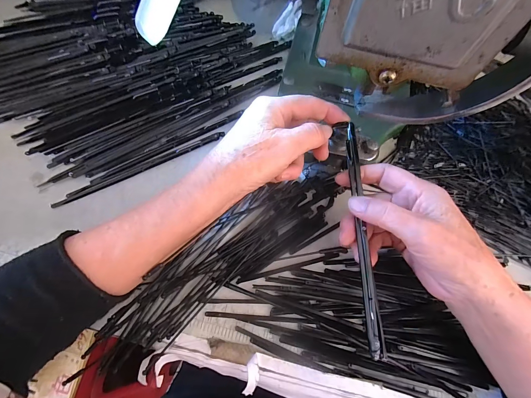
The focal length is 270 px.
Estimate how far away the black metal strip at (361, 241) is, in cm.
22.4
